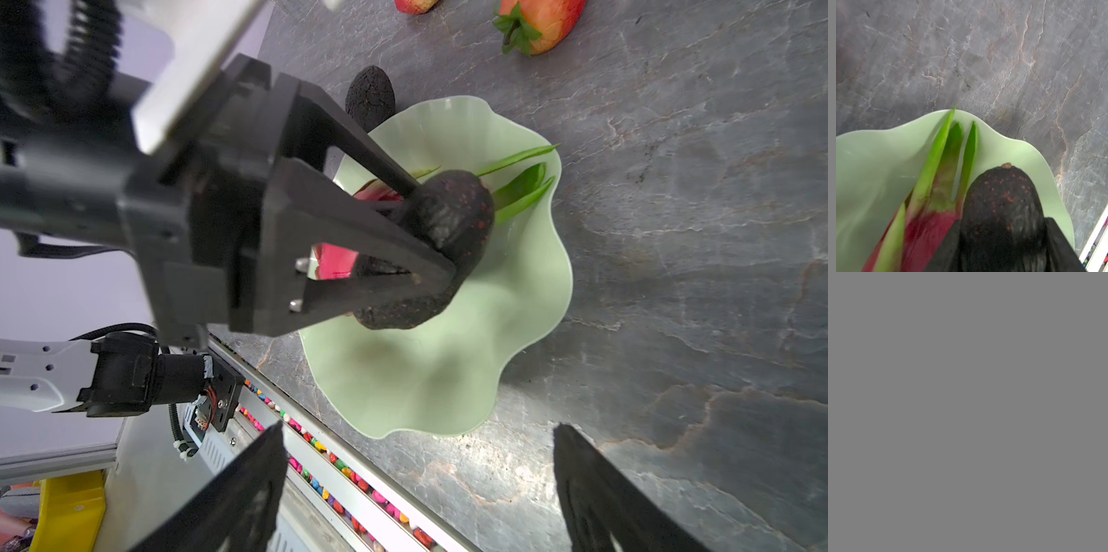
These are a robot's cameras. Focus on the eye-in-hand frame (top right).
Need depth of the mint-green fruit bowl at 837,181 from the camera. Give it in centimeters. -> Looks like 13 cm.
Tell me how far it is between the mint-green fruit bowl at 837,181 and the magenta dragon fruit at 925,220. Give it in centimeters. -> I get 6 cm.
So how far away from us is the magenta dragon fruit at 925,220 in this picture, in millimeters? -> The camera is 123 mm from the magenta dragon fruit at 925,220.
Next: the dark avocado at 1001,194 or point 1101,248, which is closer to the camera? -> The dark avocado at 1001,194 is closer.
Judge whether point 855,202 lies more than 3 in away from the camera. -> yes
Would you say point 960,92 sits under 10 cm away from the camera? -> no
